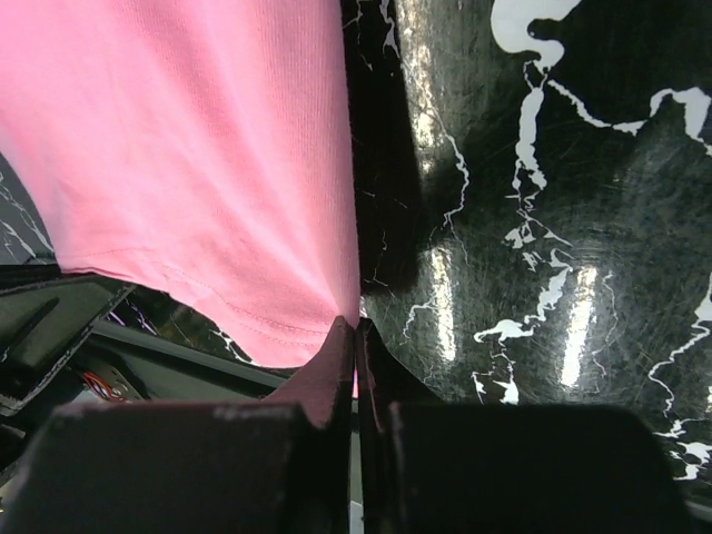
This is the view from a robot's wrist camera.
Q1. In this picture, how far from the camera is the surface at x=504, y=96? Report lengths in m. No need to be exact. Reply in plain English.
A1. In camera coordinates, the surface at x=504, y=96 has a depth of 0.10m.

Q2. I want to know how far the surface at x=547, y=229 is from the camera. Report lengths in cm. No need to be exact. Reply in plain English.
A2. The camera sees the surface at x=547, y=229 at a depth of 12cm.

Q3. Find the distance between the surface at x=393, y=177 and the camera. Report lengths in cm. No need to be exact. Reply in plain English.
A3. Measured from the camera, the surface at x=393, y=177 is 13cm away.

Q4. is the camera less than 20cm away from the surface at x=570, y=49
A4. yes

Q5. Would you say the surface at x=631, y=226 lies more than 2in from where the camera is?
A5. yes

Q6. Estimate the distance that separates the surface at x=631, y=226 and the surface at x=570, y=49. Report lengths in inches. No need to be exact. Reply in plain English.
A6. In the real scene, the surface at x=631, y=226 and the surface at x=570, y=49 are separated by 2in, point to point.

